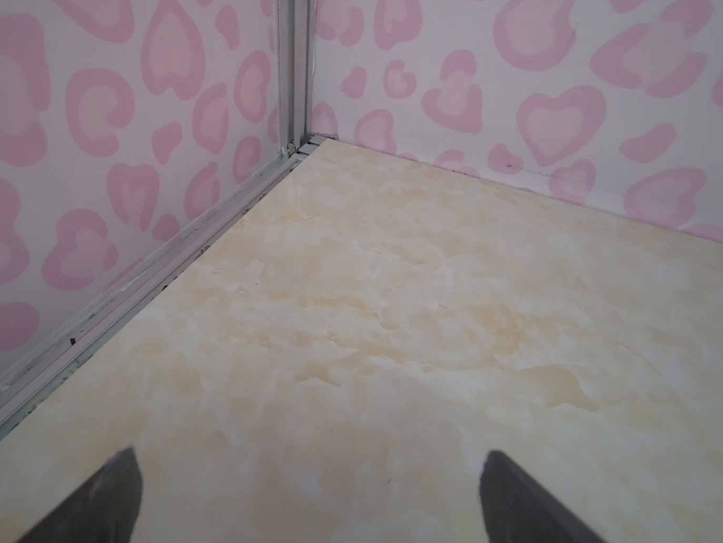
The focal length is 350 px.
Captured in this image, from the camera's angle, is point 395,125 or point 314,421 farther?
point 395,125

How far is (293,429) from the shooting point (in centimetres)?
19.3

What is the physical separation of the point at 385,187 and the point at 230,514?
11.94 inches

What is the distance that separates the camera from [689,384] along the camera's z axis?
25.8 centimetres

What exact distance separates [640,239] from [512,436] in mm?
254

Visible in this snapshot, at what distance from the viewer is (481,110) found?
1.355 ft

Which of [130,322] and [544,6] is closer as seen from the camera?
[130,322]

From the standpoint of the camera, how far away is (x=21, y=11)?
17.6 cm

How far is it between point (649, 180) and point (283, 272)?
0.376 metres

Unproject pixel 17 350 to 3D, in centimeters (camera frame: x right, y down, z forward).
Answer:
(-25.8, 5.5, 22.9)

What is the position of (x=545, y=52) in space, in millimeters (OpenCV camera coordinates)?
(171, -196, 369)

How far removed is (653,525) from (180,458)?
23.3 cm

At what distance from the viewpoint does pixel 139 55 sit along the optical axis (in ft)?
0.828

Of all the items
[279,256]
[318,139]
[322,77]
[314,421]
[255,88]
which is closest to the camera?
[314,421]

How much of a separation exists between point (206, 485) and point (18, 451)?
10.1 centimetres

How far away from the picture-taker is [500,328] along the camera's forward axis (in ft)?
0.880

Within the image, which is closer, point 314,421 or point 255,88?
point 314,421

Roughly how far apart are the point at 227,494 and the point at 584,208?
400mm

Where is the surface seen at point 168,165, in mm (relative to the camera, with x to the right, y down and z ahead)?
(-184, -95, 313)

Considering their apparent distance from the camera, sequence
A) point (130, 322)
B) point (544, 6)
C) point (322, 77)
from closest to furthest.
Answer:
1. point (130, 322)
2. point (544, 6)
3. point (322, 77)

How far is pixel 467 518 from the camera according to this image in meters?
0.180

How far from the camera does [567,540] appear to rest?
0.234ft

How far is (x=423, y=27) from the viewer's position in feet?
1.269
